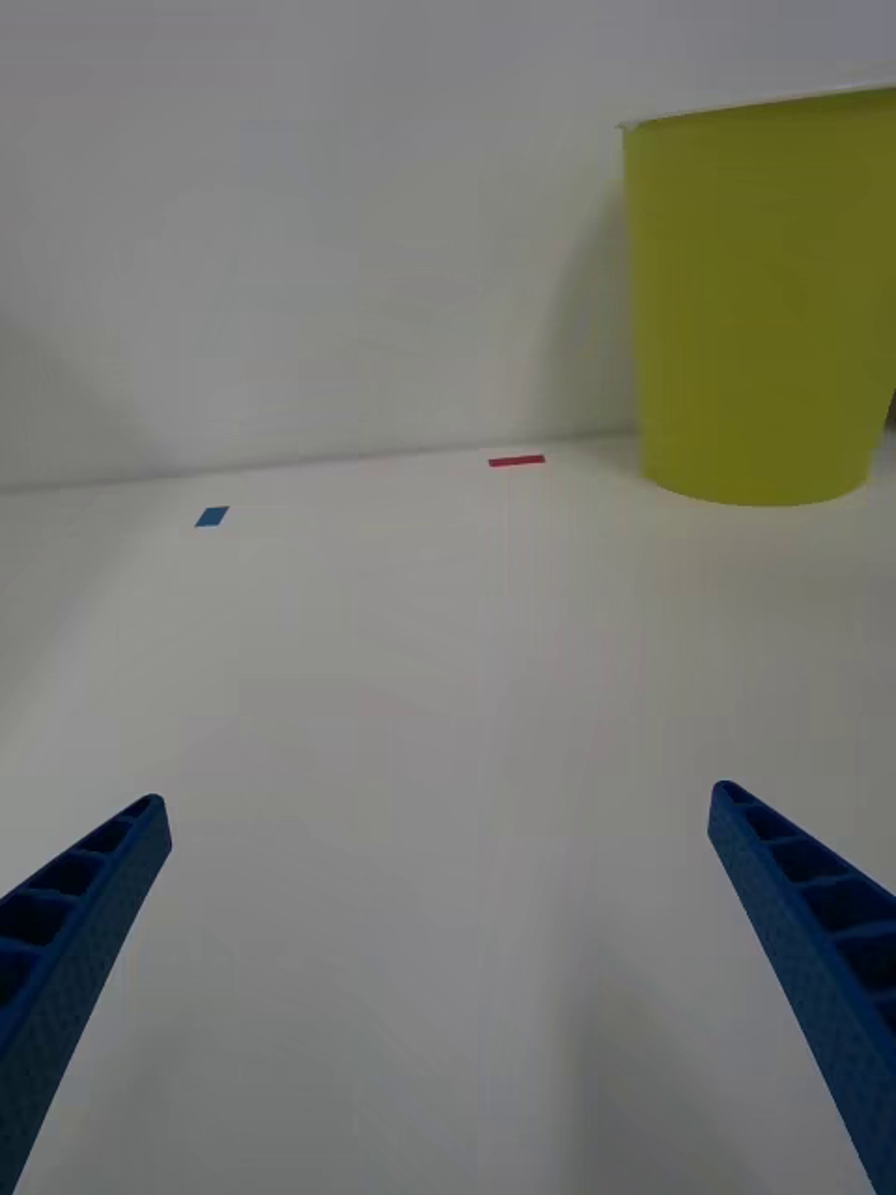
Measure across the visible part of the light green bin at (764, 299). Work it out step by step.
Physical size ≈ 22.9 cm
Edge pixels: (759, 105), (759, 505)
Apparent size = 505 - 105 = 400 px
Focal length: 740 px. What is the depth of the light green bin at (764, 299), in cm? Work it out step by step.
Distance = focal length * physical size / apparent size = 740 * 22.9 / 400 = 42.4 cm
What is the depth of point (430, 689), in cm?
34.6
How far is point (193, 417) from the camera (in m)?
0.630
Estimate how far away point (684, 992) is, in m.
0.208
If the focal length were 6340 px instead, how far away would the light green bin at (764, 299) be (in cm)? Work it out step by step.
Distance = focal length * physical size / apparent size = 6340 * 22.9 / 400 = 363.0 cm
